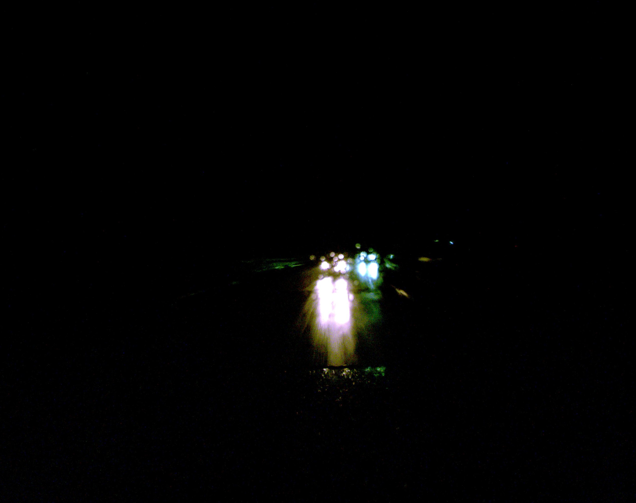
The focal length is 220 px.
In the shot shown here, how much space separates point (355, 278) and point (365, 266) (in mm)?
9476

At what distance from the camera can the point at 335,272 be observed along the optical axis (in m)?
17.5

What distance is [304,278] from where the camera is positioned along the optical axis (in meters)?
14.6

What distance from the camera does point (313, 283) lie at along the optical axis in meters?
12.4

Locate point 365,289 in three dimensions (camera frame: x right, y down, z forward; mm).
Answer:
(2035, 1590, 9886)

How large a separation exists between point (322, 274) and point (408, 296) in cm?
820

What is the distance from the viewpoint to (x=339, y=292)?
31.4 feet

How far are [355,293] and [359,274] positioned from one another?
669cm

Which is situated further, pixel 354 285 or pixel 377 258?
pixel 377 258

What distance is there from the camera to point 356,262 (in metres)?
27.1

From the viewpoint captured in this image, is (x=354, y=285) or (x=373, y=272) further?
(x=373, y=272)

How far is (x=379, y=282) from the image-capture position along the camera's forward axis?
11.9 meters

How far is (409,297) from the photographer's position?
7.90 metres

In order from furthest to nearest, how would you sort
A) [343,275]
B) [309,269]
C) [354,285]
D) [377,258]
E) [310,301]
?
1. [377,258]
2. [309,269]
3. [343,275]
4. [354,285]
5. [310,301]

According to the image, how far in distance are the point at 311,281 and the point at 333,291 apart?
11.5 ft

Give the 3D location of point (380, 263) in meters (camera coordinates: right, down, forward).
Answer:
(7.02, 1.07, 25.55)

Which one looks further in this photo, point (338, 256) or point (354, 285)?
point (338, 256)

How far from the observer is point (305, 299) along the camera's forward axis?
820cm

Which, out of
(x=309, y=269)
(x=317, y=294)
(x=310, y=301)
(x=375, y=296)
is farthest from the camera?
(x=309, y=269)

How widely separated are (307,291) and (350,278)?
5.22 m

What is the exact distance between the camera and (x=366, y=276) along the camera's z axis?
1458 centimetres

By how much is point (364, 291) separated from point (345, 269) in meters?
6.80

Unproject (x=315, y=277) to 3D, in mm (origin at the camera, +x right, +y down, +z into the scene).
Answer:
(-228, 1530, 14284)
